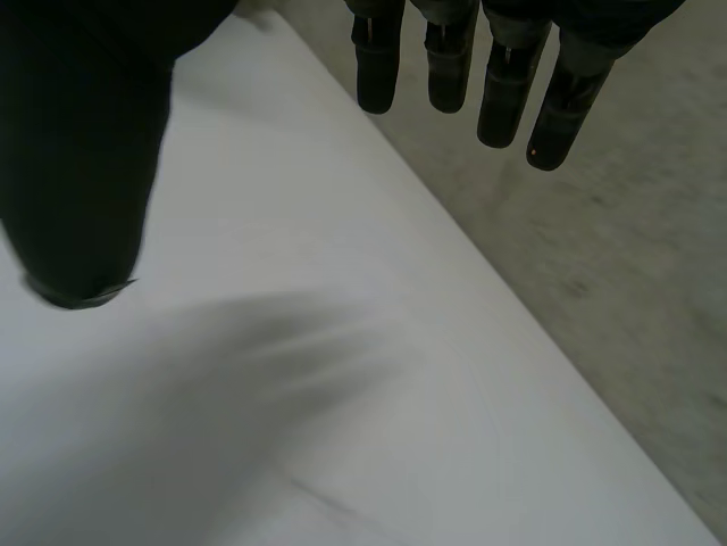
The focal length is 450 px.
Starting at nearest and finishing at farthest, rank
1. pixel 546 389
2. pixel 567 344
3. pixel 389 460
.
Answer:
pixel 389 460, pixel 546 389, pixel 567 344

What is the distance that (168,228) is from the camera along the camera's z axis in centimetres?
26.9

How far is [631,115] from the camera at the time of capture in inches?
22.28

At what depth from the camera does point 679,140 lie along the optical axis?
1.766 ft

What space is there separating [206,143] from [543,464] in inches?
15.09

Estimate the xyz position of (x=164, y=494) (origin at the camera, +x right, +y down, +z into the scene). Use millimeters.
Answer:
(-76, 87, 173)

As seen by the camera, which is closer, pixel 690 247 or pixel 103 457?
pixel 103 457

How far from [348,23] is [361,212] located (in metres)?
0.511

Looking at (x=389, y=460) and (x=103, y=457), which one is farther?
(x=389, y=460)

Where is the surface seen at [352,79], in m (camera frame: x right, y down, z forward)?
(-0.012, -0.343, 0.805)

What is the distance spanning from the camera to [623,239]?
1.896 feet

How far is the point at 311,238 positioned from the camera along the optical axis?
1.211ft

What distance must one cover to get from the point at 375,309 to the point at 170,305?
16.8 centimetres

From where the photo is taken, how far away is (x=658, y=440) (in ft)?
1.861

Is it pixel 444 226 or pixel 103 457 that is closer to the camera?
pixel 103 457

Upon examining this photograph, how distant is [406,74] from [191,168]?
528 millimetres

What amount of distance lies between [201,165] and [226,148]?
0.158ft

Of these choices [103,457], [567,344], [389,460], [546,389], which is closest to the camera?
[103,457]

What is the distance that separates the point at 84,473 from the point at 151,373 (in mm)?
49

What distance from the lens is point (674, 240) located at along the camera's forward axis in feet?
1.795

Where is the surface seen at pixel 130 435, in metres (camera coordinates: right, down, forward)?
(-0.092, 0.067, 0.178)

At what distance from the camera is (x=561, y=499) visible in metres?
0.356

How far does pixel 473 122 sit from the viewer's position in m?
0.684
